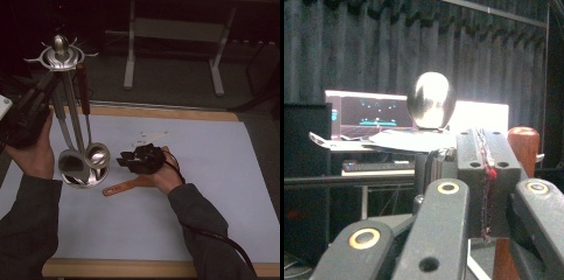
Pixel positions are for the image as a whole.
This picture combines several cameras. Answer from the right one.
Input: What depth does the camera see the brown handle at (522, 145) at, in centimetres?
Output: 16.6cm from the camera.
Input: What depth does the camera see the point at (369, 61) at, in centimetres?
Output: 198.3cm from the camera.
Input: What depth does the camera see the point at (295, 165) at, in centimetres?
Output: 167.9cm from the camera.
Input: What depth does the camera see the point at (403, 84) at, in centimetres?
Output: 205.7cm from the camera.
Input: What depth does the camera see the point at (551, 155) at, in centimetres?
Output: 144.4cm from the camera.
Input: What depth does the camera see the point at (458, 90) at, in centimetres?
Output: 219.2cm from the camera.
